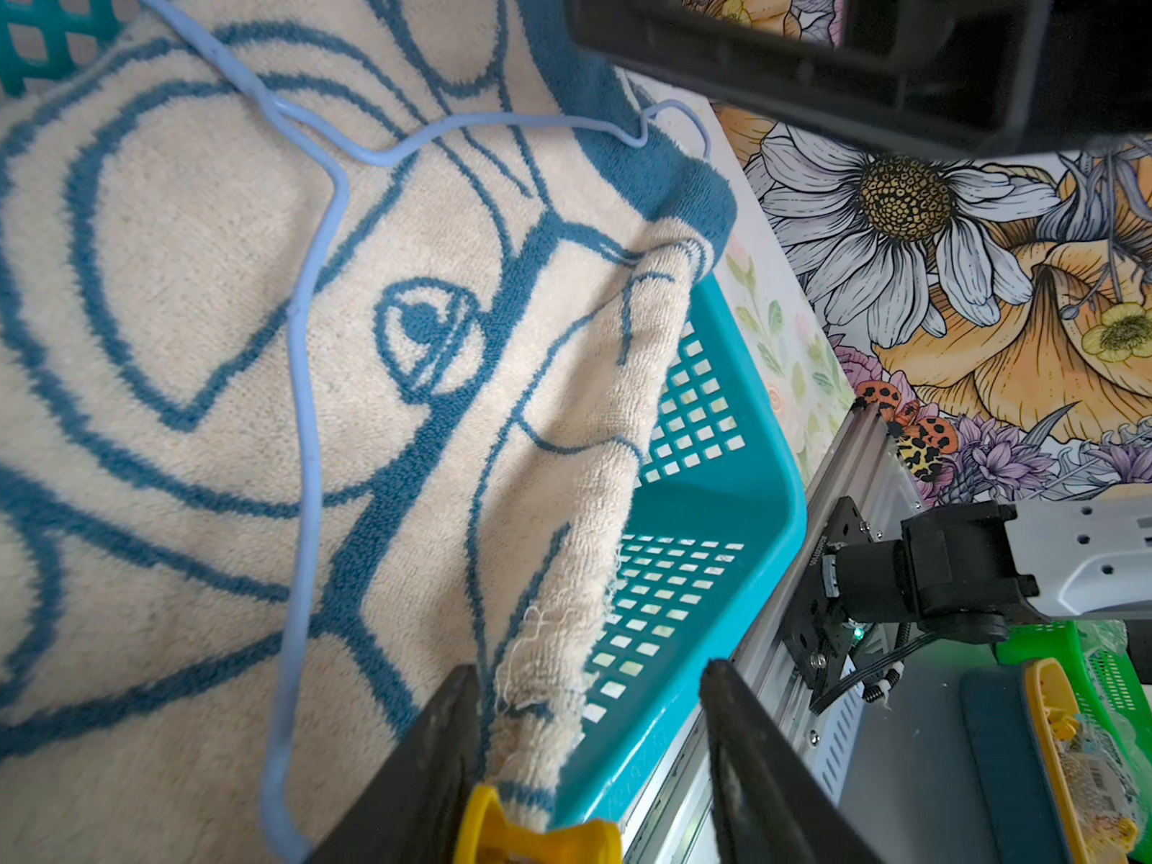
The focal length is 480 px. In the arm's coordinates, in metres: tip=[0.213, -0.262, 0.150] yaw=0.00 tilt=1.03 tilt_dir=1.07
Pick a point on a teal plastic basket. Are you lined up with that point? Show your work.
Teal plastic basket: pixel (715, 526)
Where the gripper would land if it went straight down: (514, 679)
Offset right in the image ≈ 0.143 m
Offset up in the image ≈ 0.057 m
Image right, in the arm's axes = (cos(yaw), sin(yaw)) = (cos(0.00), sin(0.00)) = (1.000, 0.000)
Image up, in the arm's axes = (-sin(yaw), cos(yaw)) = (0.000, 1.000)
Move = offset right × image right + offset up × image up = 0.143 × (1.000, 0.000) + 0.057 × (0.000, 1.000) = (0.143, 0.057) m
Target = tip + move = (0.213, -0.262) + (0.143, 0.057) = (0.356, -0.205) m
Distance to move = √(0.143² + 0.057²) = 0.154 m
Lined up (within 0.02 m)? 0.154 ≥ 0.02, so no
